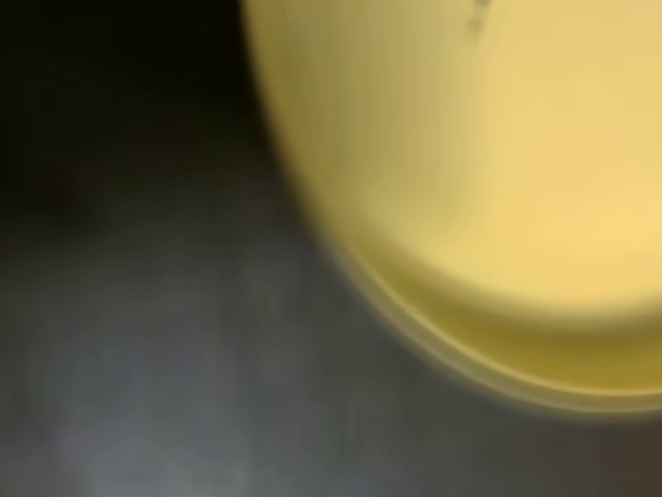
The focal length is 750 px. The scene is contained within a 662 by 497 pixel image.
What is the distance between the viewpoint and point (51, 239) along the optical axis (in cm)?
14.6

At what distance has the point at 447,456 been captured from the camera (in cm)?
17.9

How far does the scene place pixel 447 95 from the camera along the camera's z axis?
0.530ft

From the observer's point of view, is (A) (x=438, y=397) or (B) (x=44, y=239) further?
(A) (x=438, y=397)

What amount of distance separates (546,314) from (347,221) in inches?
2.27

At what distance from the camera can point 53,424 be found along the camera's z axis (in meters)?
0.151

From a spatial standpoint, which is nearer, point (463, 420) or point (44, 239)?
point (44, 239)

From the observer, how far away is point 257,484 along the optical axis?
0.544 ft

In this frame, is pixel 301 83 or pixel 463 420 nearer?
pixel 301 83

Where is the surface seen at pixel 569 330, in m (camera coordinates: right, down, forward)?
(0.058, 0.020, 0.181)

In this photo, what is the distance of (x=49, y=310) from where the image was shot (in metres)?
0.147

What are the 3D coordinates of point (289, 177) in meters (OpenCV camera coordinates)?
(-0.009, -0.015, 0.157)

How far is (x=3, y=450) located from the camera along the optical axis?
0.148 metres

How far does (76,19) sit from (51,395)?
0.074m

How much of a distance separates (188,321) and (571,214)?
9.2 centimetres

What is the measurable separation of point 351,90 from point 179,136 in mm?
36

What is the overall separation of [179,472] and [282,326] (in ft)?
0.128

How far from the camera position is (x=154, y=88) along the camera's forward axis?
0.147 meters

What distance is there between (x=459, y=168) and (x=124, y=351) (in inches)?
3.22

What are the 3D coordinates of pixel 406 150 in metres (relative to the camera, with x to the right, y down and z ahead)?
(0.016, -0.021, 0.161)

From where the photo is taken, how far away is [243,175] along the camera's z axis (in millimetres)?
154
